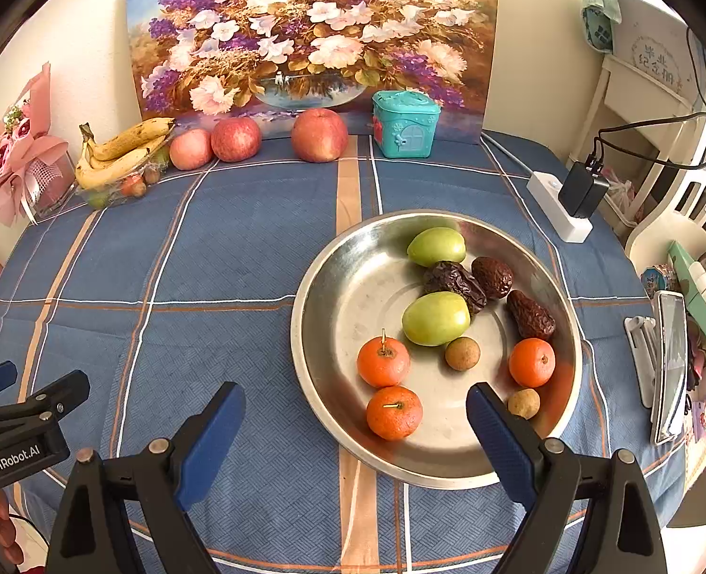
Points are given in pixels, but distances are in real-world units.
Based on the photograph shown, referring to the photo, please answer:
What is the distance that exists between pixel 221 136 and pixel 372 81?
0.228 meters

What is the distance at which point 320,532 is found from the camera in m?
0.136

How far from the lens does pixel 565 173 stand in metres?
0.394

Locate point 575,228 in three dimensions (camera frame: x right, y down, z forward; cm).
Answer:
(26.9, -7.5, 27.2)

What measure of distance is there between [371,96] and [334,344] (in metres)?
0.361

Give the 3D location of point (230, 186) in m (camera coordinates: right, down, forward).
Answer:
(-0.153, -0.127, 0.327)

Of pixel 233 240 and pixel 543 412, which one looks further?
pixel 233 240

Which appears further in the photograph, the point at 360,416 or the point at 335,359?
the point at 335,359

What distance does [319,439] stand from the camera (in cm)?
17.4

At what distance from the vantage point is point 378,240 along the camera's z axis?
251mm

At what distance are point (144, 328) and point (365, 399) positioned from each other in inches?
8.27

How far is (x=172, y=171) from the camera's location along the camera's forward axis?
1.211 ft

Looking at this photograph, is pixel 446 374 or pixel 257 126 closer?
pixel 446 374

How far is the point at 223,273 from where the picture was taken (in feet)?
0.832

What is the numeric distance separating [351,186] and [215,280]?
6.97 inches

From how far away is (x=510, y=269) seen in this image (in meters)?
0.242

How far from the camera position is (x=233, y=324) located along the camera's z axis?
22.3 centimetres
